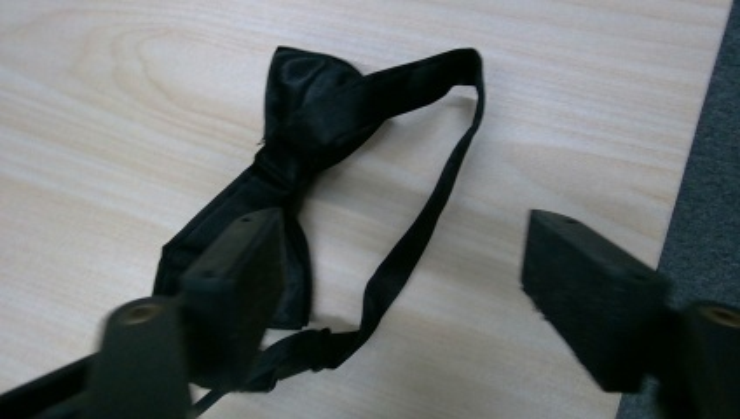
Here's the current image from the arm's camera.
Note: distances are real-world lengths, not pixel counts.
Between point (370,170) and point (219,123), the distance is 0.065 metres.
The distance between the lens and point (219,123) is 0.153 metres.
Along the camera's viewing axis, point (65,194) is 0.161 metres out.
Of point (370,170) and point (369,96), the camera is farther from point (370,170).
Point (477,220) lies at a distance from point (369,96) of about 0.059 metres.
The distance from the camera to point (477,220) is 0.138 metres.
